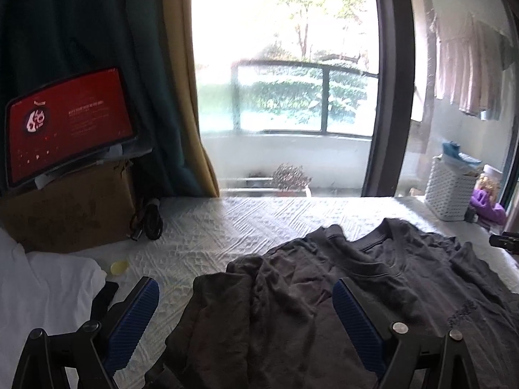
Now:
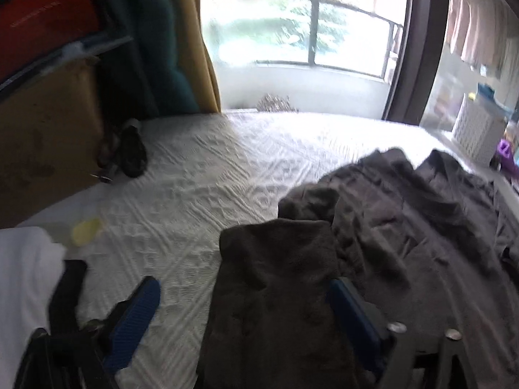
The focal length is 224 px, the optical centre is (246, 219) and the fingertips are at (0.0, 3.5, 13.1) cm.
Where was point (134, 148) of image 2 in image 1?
[154, 221]
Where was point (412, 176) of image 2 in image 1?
[342, 246]
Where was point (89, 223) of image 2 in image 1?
[121, 263]
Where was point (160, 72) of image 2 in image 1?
[174, 168]
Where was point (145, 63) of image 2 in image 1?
[164, 161]
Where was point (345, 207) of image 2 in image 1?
[264, 269]
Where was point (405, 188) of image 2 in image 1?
[337, 255]
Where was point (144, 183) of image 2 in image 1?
[158, 244]
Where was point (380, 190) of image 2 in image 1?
[315, 258]
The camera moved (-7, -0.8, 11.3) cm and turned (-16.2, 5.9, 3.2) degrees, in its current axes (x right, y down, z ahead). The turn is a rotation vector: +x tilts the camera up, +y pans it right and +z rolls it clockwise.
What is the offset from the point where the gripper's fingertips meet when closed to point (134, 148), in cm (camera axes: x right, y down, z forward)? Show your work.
Match in image 1: (154, 221)
Lens distortion: too large to triangulate
Depth ≈ 21.1 cm
Right of the camera ≈ -12.1 cm
Down from the camera ≈ -7.6 cm
From the fingertips = (right, down, depth) − fingertips = (-12.1, -7.6, 21.1) − (0.0, 3.5, 13.1) = (-12.1, -11.1, 8.0) cm
Between the fingers? no
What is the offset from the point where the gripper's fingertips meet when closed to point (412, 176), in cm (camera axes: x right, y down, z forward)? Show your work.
Match in image 1: (342, 246)
Lens distortion: too large to triangulate
Depth ≈ 18.3 cm
Right of the camera ≈ 17.4 cm
Down from the camera ≈ -4.4 cm
From the fingertips = (right, down, depth) − fingertips = (17.4, -4.4, 18.3) − (0.0, 3.5, 13.1) = (17.4, -7.9, 5.2) cm
Between the fingers? no
